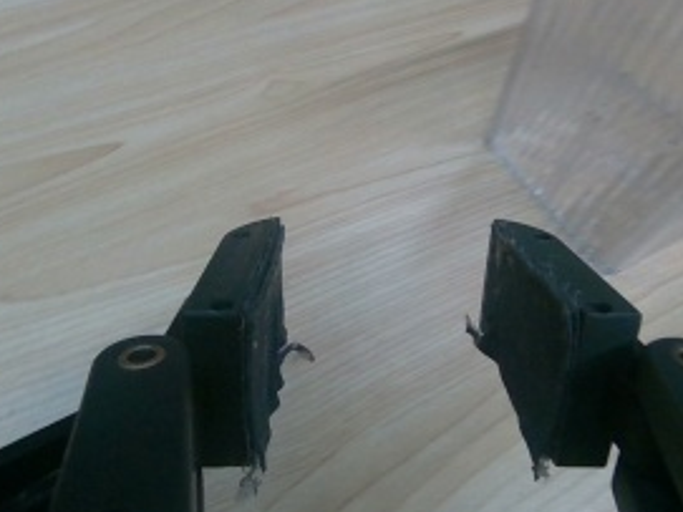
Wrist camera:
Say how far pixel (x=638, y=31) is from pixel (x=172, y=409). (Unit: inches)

6.3 in

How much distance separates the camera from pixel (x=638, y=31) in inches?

6.0 in

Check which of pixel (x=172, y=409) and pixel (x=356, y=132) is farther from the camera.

pixel (x=356, y=132)

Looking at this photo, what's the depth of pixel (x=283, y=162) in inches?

8.8 in

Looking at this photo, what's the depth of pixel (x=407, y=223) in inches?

8.4 in

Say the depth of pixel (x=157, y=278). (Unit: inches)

7.5 in

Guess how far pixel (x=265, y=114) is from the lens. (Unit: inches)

9.3 in

